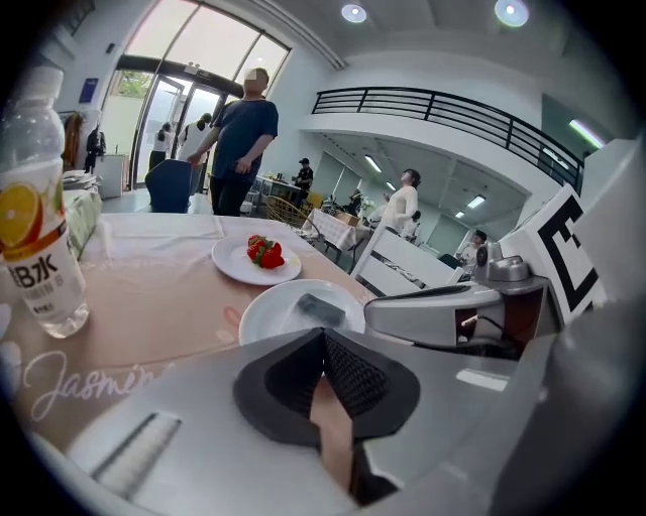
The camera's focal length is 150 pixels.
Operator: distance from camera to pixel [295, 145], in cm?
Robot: Roughly 360 cm
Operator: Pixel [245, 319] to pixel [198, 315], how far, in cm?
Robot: Roughly 5 cm
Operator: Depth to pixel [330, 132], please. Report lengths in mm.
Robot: Roughly 3157 mm
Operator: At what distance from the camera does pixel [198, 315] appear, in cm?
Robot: Roughly 12 cm
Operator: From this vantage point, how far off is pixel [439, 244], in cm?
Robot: Roughly 409 cm
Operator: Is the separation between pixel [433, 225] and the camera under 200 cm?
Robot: No
